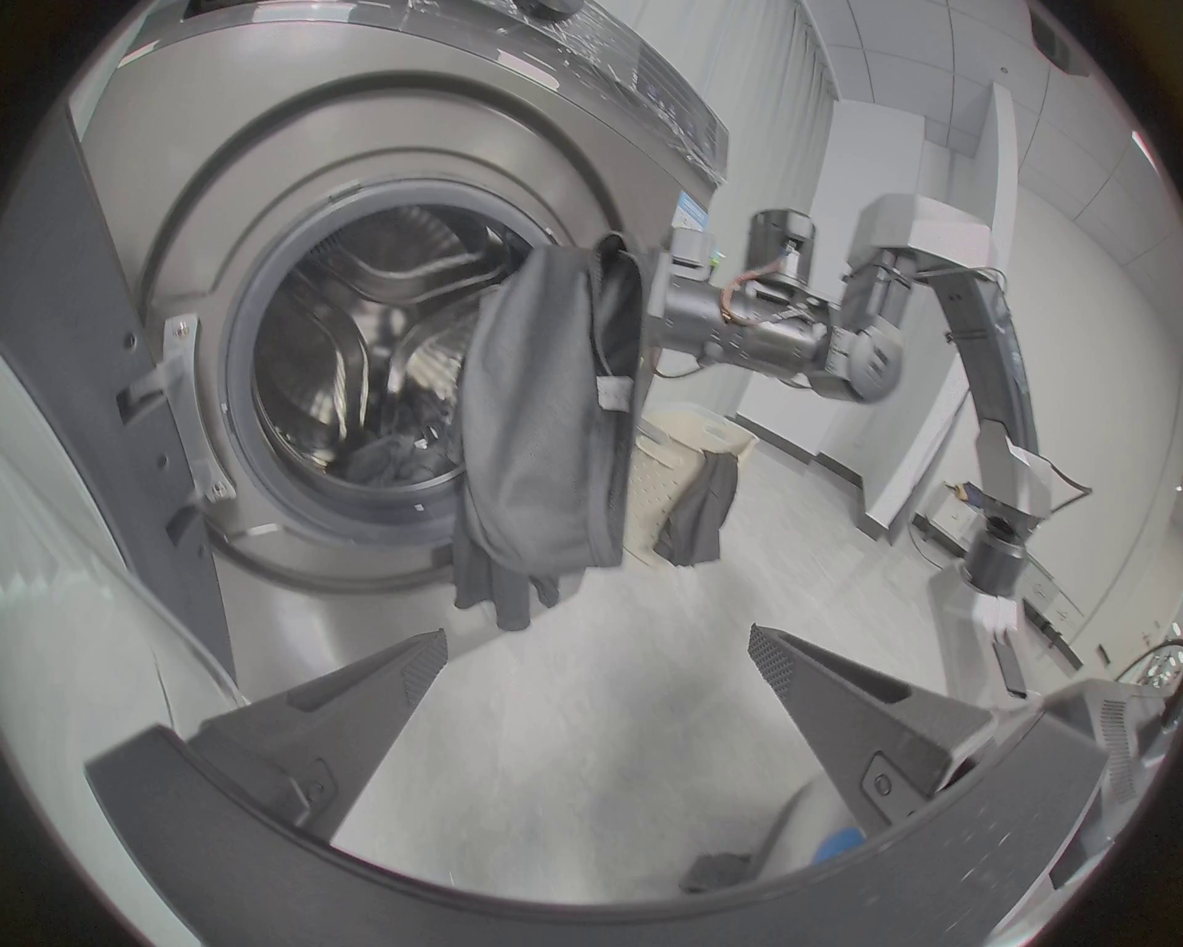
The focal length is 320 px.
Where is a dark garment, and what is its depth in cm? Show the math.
Position in the image: (687, 541)
Edge pixels: (680, 565), (732, 455)
Size in the image = sqrt((732 - 680)^2 + (565 - 455)^2) = 122 px
Actual size: about 27.0 cm
Depth = focal length * actual size / size in the image = 320 * 27.0 / 122 = 70.8 cm
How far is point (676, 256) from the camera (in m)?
0.206
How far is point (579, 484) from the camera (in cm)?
20.4
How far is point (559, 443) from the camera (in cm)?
19.7
